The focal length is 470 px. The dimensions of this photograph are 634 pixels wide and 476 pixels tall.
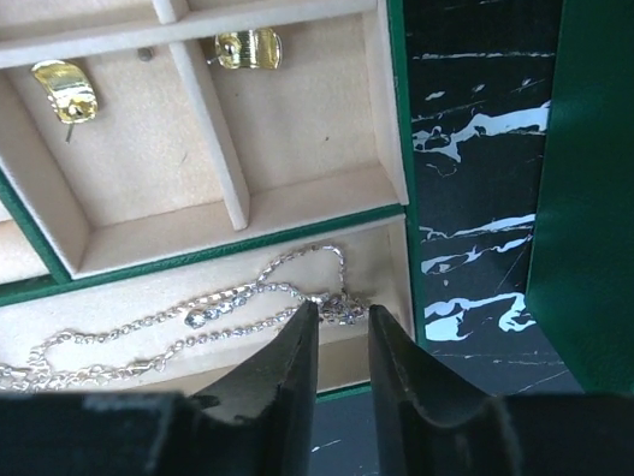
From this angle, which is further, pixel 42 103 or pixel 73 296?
pixel 73 296

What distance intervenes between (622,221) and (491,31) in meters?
0.06

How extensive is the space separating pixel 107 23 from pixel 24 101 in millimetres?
25

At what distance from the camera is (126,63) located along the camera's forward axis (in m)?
0.11

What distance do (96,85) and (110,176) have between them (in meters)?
0.02

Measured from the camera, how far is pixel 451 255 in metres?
0.15

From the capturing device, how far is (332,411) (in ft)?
0.64

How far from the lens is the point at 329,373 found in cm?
15.6

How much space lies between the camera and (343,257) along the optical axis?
14.4cm

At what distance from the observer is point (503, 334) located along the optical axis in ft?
0.60

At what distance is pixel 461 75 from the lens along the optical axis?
0.398 ft

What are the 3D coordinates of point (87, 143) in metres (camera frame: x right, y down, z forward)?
(-0.054, -0.022, 0.116)

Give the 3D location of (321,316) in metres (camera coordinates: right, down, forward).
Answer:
(0.002, 0.026, 0.156)

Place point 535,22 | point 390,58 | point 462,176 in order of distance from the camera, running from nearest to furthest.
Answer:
point 390,58
point 535,22
point 462,176

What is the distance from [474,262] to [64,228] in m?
0.12

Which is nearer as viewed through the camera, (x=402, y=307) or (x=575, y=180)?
(x=575, y=180)

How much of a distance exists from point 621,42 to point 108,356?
0.17 meters

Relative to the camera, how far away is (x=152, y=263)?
0.381 feet

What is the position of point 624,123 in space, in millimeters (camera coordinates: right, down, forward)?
(68, -25, 99)

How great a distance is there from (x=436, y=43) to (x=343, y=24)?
0.03 meters

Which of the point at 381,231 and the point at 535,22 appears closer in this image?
the point at 535,22

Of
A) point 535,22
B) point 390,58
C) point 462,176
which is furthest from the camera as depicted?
point 462,176

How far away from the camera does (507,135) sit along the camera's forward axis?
5.22 inches
